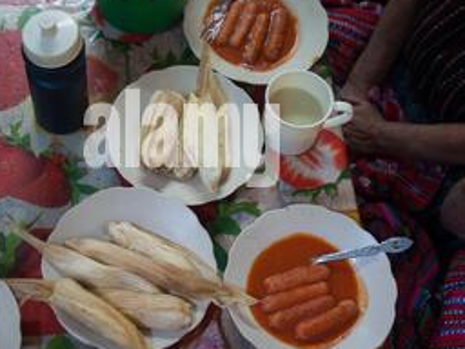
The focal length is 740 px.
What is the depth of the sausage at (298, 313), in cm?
113.9
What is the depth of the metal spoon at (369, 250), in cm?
118.1
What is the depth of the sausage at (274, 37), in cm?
139.3
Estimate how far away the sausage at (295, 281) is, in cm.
116.8
